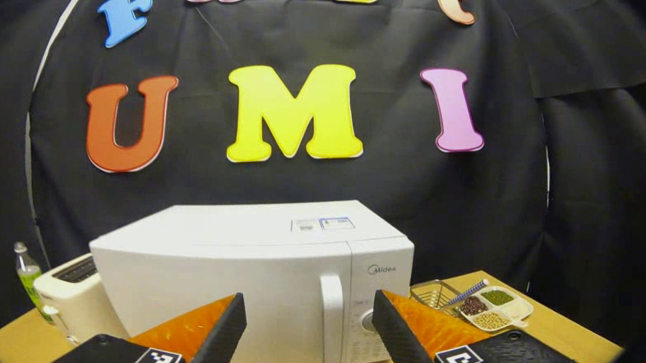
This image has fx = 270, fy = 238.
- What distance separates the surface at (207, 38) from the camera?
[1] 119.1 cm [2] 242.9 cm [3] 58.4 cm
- [3]
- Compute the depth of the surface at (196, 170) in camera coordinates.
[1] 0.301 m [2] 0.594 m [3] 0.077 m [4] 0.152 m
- [2]
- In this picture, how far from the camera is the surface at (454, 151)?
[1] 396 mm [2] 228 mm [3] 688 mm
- [3]
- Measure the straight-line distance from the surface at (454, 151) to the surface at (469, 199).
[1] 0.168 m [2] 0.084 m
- [1]
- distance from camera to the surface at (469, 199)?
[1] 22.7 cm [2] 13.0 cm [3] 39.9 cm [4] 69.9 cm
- [4]
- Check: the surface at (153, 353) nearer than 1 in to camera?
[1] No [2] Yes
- [1]
